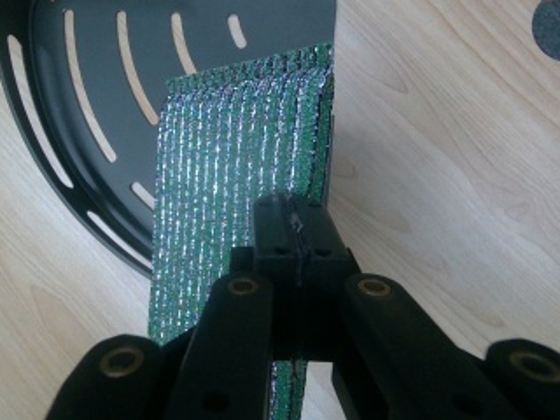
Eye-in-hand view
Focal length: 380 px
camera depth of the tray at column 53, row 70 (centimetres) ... 26.1
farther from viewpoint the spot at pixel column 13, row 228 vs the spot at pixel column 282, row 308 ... spot at pixel column 13, row 228
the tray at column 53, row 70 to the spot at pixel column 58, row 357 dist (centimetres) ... 20.8
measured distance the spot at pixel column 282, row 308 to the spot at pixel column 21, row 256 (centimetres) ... 26.3
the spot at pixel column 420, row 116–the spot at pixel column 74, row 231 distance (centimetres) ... 25.2
